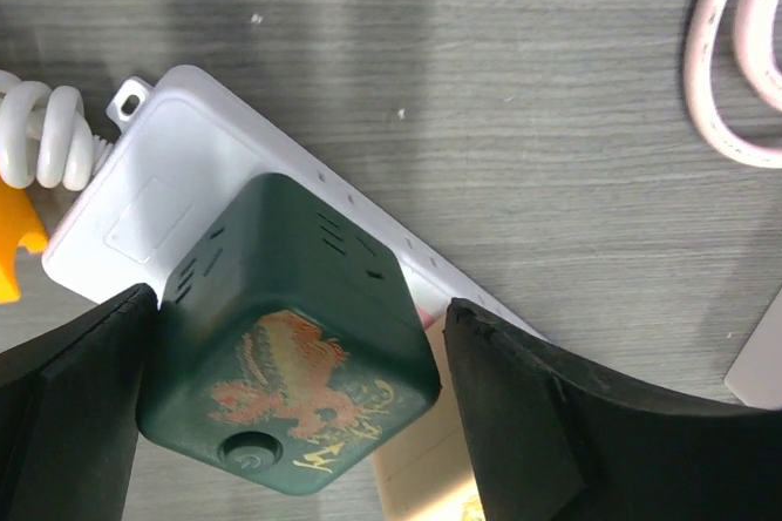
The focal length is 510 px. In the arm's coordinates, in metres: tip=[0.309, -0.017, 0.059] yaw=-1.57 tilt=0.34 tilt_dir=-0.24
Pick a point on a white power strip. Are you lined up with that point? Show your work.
White power strip: at (197, 144)
Going straight down, the gripper lands at: (305, 303)
Offset right in the picture ≈ -0.028 m
Offset up in the picture ≈ 0.044 m
Picture right, in the arm's axes = (cos(yaw), sin(yaw)) = (cos(-1.57), sin(-1.57)) = (0.001, -1.000)
Picture up, in the arm's axes = (-sin(yaw), cos(yaw)) = (1.000, 0.001)
Move = offset right × picture right + offset up × picture up = -0.028 × (0.001, -1.000) + 0.044 × (1.000, 0.001) = (0.044, 0.028) m
Target = tip + move = (0.309, -0.017) + (0.044, 0.028) = (0.353, 0.011) m
Length of the move = √(0.044² + 0.028²) = 0.052 m
Lined up (within 0.02 m)? 0.052 ≥ 0.02, so no
